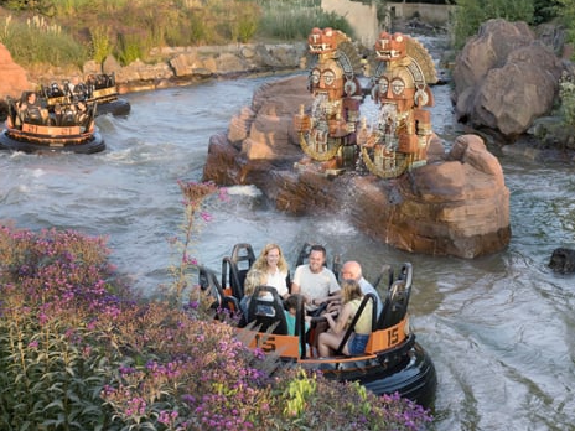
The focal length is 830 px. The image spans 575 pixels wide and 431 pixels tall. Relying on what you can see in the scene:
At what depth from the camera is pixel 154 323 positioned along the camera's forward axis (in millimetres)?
4447

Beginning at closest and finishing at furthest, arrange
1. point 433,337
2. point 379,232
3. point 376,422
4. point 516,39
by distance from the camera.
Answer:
1. point 376,422
2. point 433,337
3. point 379,232
4. point 516,39

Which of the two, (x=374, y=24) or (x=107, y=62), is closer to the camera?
(x=107, y=62)

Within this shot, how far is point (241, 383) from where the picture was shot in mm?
4075

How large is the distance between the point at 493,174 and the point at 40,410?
7230 mm

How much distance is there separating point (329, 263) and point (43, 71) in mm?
14938

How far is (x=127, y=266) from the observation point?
979 centimetres

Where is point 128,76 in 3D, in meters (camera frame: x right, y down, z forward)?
(-4.57, -4.00, 23.88)

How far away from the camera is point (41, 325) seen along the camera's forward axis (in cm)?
427

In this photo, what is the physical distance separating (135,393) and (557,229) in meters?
8.64

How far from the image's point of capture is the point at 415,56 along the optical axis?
33.4 feet

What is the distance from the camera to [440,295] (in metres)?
9.03

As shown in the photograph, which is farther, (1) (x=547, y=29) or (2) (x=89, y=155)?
(1) (x=547, y=29)

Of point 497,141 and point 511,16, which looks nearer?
point 497,141

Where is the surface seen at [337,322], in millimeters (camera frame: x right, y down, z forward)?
(378, 806, 6229)

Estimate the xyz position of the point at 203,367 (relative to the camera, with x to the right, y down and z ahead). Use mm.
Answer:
(-419, 761, 4164)

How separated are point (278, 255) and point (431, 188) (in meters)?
3.80

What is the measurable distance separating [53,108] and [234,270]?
37.2 feet

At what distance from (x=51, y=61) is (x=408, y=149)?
15.2 m

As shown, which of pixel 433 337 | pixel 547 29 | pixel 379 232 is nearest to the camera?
pixel 433 337

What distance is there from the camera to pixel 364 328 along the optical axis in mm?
6170

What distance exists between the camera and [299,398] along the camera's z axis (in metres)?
4.10

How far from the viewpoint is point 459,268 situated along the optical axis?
9754mm
